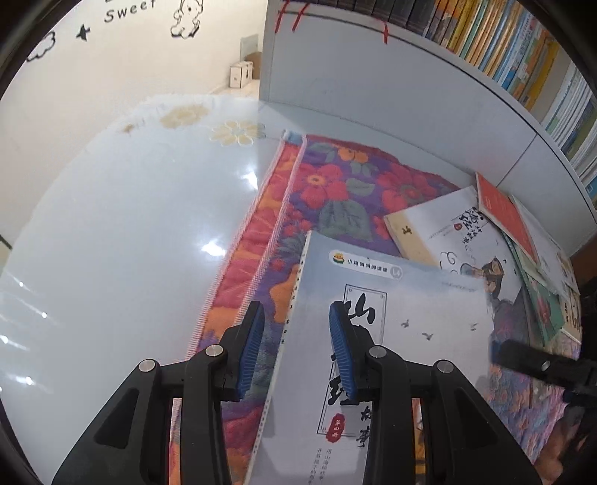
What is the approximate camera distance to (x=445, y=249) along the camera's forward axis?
0.635 ft

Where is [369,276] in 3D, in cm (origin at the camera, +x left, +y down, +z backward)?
(-5.0, 1.9, -15.2)

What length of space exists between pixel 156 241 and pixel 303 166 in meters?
0.161

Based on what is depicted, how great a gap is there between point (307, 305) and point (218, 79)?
2441 mm

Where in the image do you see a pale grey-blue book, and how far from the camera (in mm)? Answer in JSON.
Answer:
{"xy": [403, 299], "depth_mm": 145}

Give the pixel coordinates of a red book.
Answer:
(504, 213)

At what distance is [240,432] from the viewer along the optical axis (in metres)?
0.104

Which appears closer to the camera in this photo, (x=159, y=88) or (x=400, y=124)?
(x=400, y=124)

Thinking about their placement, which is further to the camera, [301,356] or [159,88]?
[159,88]

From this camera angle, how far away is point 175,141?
252 millimetres

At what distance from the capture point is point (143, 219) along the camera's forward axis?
0.184 meters

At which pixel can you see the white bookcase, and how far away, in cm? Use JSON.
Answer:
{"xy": [373, 86], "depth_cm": 27.0}

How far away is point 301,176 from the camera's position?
21.8 cm

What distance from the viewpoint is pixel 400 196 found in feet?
0.746

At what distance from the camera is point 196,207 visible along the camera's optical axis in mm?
198

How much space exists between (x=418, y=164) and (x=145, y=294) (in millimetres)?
376

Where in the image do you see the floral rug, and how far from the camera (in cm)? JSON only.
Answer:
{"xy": [336, 179], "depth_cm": 22.3}

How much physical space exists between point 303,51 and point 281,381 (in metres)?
0.389

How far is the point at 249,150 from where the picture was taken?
25.2 centimetres

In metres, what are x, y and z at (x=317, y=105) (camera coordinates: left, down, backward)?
(-0.035, -0.237, -0.324)

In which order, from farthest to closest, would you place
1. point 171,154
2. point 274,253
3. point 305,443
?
1. point 171,154
2. point 274,253
3. point 305,443
